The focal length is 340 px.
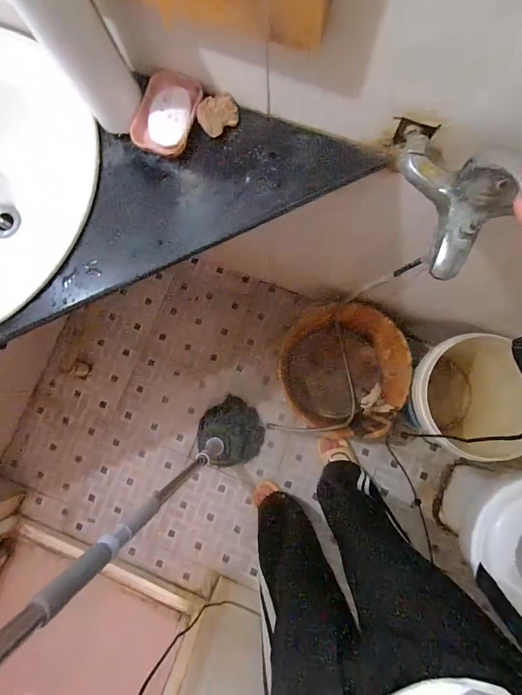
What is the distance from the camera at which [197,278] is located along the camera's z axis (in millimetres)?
1218

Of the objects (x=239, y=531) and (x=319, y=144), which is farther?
(x=239, y=531)

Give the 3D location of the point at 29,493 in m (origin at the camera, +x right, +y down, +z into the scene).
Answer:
(-0.792, 0.499, 1.170)

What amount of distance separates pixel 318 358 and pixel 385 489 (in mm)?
491

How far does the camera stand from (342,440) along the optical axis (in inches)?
45.24

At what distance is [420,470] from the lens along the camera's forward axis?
1157 millimetres

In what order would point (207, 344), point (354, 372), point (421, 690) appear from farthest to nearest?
point (207, 344)
point (354, 372)
point (421, 690)

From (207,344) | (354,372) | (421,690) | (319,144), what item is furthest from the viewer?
(207,344)

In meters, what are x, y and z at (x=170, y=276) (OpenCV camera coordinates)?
(-0.314, -0.248, 1.188)

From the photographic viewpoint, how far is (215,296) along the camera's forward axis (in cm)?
122.8

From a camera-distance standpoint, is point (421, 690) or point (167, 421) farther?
point (167, 421)

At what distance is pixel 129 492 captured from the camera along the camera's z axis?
1197 millimetres

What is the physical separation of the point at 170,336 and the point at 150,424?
325 millimetres

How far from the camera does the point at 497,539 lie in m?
0.742

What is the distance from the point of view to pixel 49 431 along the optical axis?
4.034 ft

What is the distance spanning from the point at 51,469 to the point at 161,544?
464mm

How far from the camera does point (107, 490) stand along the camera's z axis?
1.200 m

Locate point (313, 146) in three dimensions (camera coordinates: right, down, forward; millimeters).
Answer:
(70, -267, 454)

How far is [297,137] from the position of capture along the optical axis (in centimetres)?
45.5

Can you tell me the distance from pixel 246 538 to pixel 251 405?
44.1cm

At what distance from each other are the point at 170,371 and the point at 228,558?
26.06 inches

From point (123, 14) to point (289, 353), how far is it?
93.6 cm
